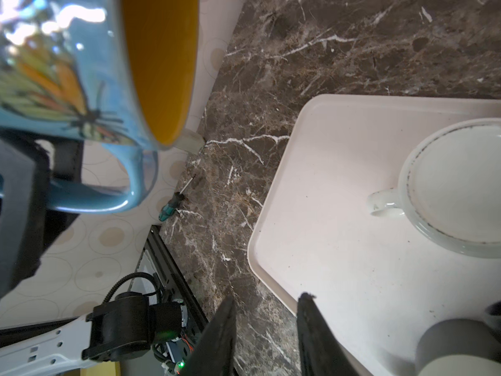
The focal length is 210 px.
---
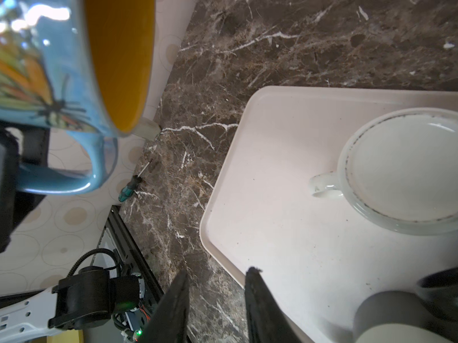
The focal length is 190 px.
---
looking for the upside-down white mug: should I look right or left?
right
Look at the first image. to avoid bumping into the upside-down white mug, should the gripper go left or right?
left
